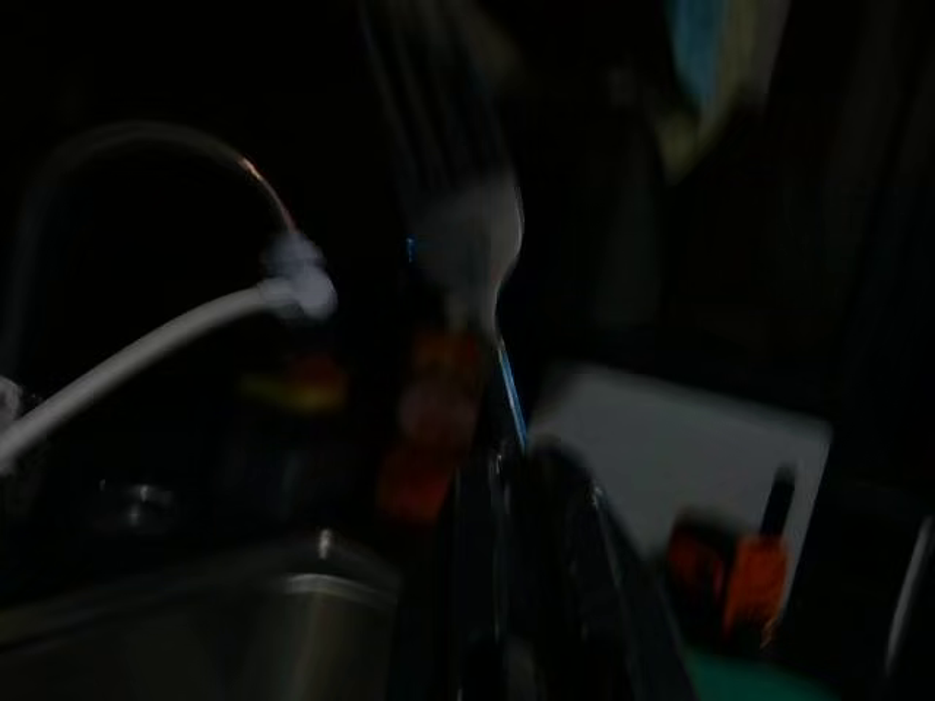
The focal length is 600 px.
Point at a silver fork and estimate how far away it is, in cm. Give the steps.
Location: (459, 193)
Edges: (409, 232), (520, 208)
Size in the image = sqrt((520 - 409)^2 + (232 - 208)^2) = 114 px
Actual size ≈ 2.3 cm
Distance = focal length * actual size / size in the image = 600 * 2.3 / 114 = 12.1 cm
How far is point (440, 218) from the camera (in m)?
0.121
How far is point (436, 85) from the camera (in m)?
0.118
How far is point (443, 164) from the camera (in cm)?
12.1
